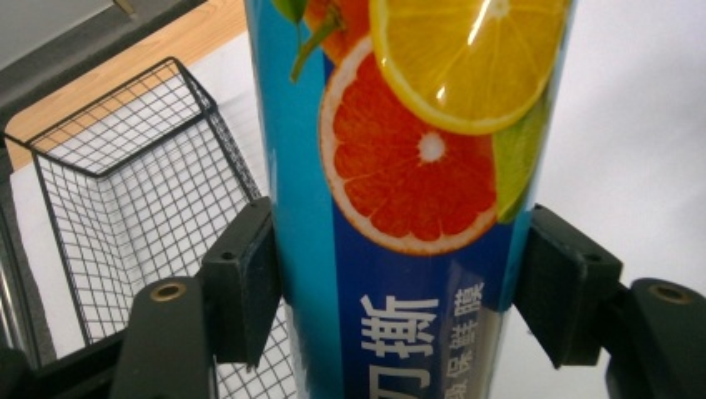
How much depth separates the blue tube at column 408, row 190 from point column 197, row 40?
35.8 cm.
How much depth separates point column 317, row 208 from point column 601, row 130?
24.8 cm.
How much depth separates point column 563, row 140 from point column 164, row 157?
4.8 cm.
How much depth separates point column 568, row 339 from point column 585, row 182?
23.0 cm.
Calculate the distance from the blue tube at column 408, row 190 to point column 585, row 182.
30.6 cm.
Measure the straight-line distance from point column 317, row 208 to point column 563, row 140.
31.9 cm.
